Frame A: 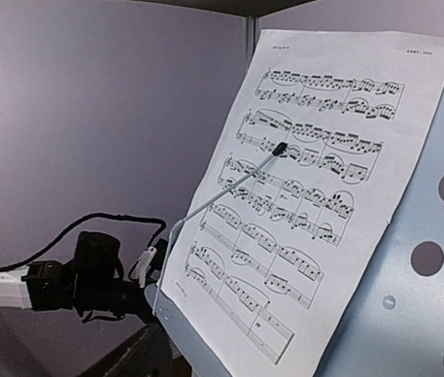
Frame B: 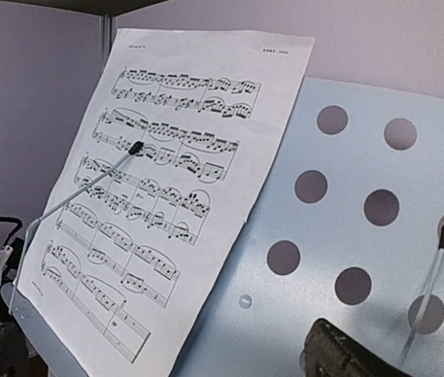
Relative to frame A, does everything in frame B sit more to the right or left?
Left
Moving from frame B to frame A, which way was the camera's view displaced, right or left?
Left
